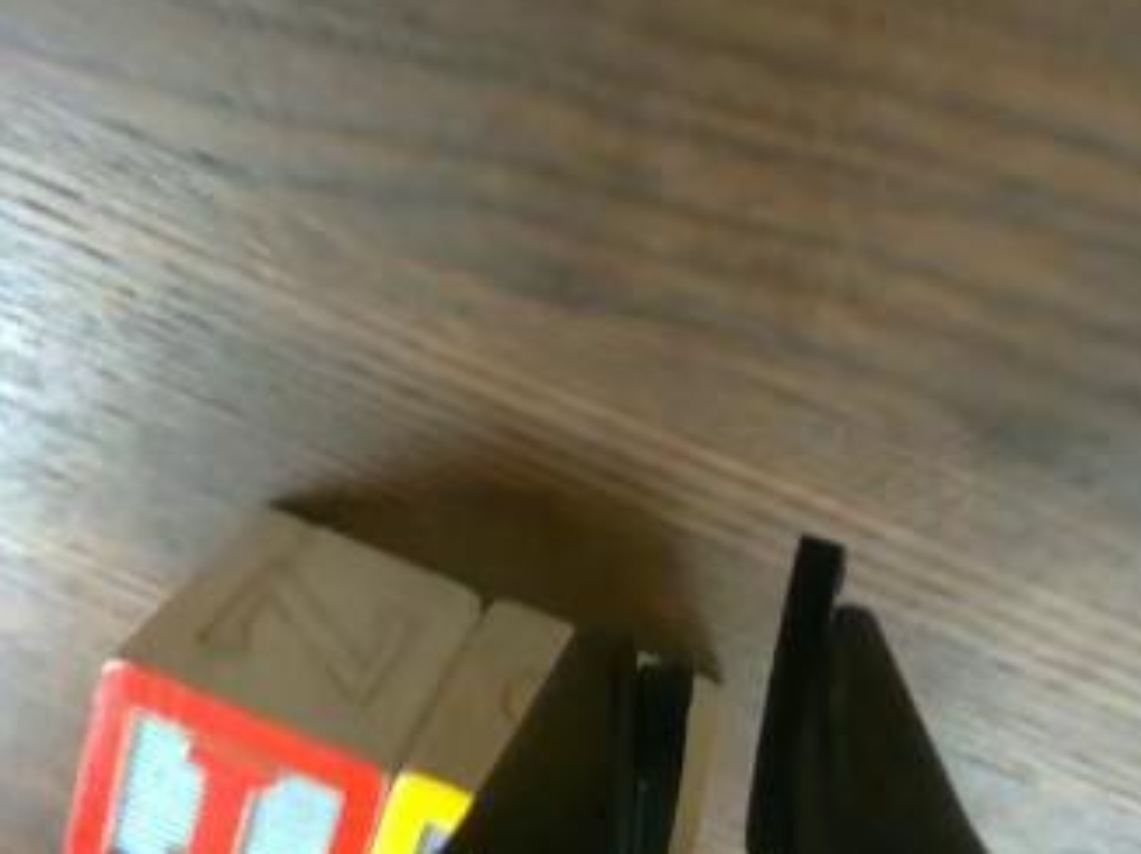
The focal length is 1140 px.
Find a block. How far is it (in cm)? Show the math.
Position in the image: (267, 691)
Edge pixels: (113, 663), (387, 787)
Apparent size = sqrt((387 - 113)^2 + (787 - 663)^2) = 301 px
Actual size ≈ 2.9 cm
Distance = focal length * actual size / apparent size = 1140 * 2.9 / 301 = 11.0 cm
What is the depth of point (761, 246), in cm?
11.5
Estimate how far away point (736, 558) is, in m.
0.13
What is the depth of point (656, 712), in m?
0.12
